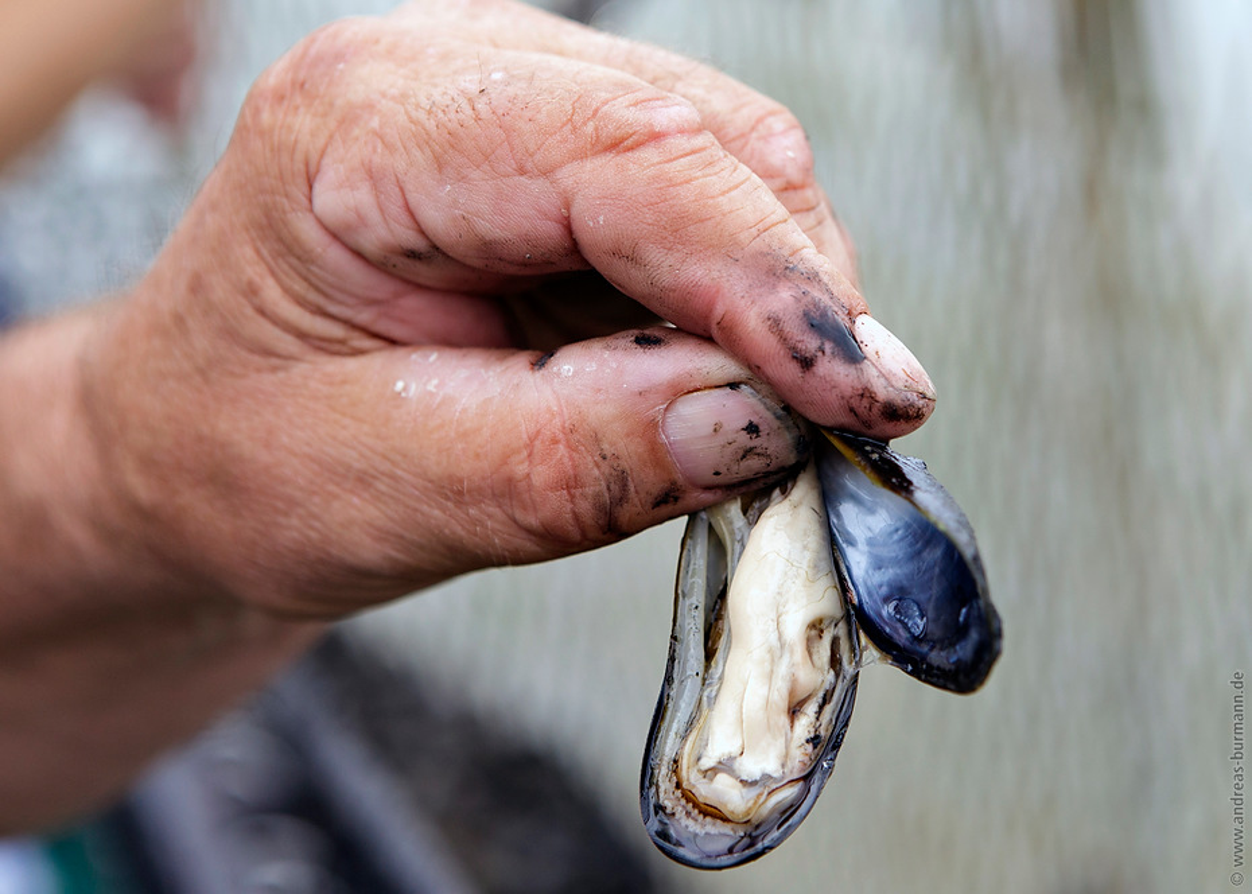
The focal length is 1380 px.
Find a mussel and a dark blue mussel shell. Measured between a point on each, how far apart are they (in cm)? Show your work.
Mussel: at (803, 642), depth ≈ 18.1 cm
Dark blue mussel shell: at (909, 564), depth ≈ 17.1 cm
Offset in the image plane ≈ 1.6 cm
Depth offset = 18.1 - 17.1 = 1.0 cm
Straight-line distance = √(offset in the image plane² + depth offset²) = √(1.6² + 1.0²) = 1.9 cm
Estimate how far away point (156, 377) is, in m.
0.222
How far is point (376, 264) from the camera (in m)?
0.199
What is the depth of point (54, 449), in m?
0.249
